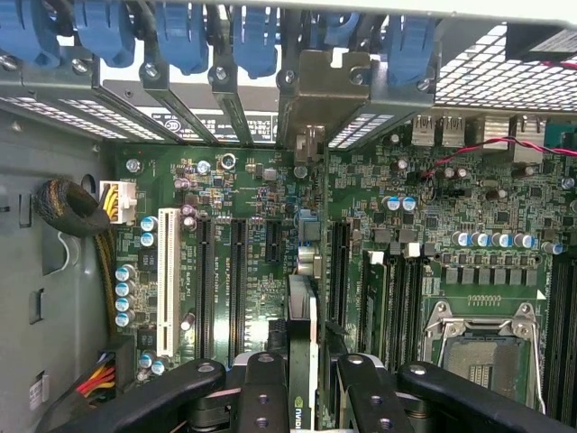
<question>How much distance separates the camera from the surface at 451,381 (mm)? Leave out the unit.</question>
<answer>91</answer>
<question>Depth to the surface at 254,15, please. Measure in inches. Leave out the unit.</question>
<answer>3.5</answer>
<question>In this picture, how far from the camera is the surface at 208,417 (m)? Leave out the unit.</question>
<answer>0.089</answer>
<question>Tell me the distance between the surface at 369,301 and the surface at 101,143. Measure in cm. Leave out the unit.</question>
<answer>18.5</answer>
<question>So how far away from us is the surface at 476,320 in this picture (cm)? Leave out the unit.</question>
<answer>22.5</answer>
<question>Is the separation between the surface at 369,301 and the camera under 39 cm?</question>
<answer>yes</answer>
